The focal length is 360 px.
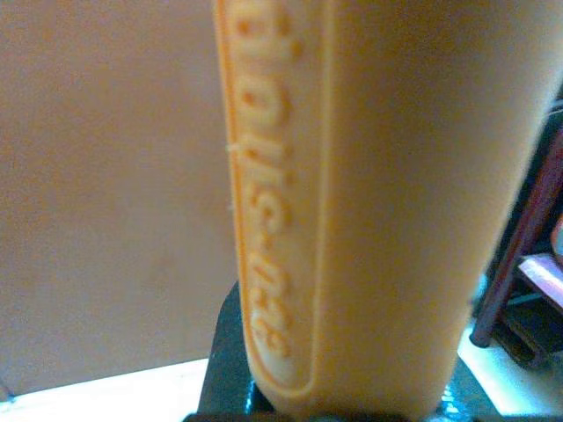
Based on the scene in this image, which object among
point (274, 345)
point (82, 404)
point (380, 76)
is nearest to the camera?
point (380, 76)

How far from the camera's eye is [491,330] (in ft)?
3.025

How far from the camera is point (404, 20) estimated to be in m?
0.037

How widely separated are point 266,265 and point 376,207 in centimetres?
2.2

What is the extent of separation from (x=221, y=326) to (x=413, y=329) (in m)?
0.041

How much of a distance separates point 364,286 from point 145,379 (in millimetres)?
974

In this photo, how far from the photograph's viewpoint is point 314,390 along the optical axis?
63mm

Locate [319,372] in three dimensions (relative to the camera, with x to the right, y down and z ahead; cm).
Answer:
(0.6, 2.8, 6.1)

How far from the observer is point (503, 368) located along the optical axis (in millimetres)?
881

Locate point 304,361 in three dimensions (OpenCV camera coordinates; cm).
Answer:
(0.3, 2.6, 6.2)

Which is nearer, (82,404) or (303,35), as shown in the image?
(303,35)

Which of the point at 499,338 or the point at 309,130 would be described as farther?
the point at 499,338

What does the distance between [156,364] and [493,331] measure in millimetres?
901

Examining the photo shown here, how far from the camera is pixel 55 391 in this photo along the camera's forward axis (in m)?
0.853

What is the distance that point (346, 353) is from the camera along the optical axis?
2.28 inches

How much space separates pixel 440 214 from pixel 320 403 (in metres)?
0.041

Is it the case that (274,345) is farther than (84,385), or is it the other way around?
(84,385)

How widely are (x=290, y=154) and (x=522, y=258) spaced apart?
88.6 cm

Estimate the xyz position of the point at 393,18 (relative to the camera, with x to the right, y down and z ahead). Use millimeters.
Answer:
(11, -20, 36)

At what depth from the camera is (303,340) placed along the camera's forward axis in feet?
0.200

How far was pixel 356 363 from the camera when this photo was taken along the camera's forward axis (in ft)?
0.192

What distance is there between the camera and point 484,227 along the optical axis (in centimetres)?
5.2

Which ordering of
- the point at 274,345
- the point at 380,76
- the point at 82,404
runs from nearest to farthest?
the point at 380,76 < the point at 274,345 < the point at 82,404
